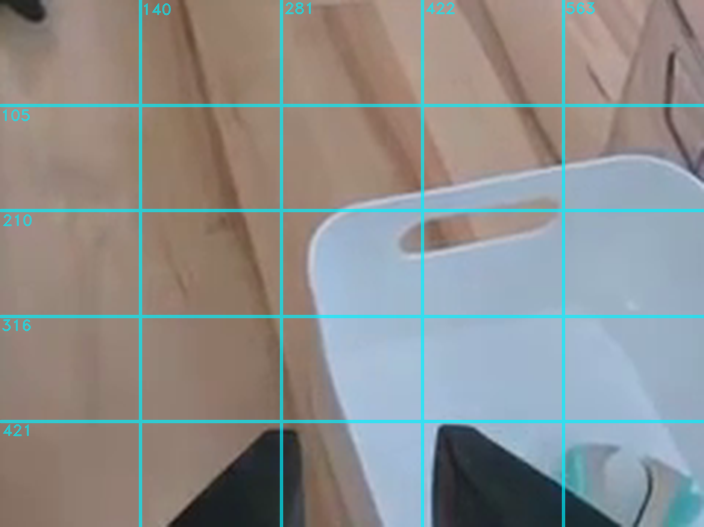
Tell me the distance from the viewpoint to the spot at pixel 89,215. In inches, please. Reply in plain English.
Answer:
The spot at pixel 89,215 is at a depth of 15.3 inches.
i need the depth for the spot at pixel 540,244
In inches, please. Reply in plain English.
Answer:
Relative to the camera, the spot at pixel 540,244 sits at a depth of 13.5 inches.
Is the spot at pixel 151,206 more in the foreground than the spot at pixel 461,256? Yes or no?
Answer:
No.
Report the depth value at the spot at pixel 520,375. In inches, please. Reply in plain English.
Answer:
The range from the camera to the spot at pixel 520,375 is 14.2 inches.
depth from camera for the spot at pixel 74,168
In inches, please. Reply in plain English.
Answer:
From where the picture was taken, the spot at pixel 74,168 is about 15.8 inches away.
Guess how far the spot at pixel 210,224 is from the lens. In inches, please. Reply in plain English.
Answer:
The camera sees the spot at pixel 210,224 at a depth of 15.4 inches.
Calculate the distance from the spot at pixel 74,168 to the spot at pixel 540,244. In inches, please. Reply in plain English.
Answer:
The estimated distance from the spot at pixel 540,244 to the spot at pixel 74,168 is 7.8 inches.
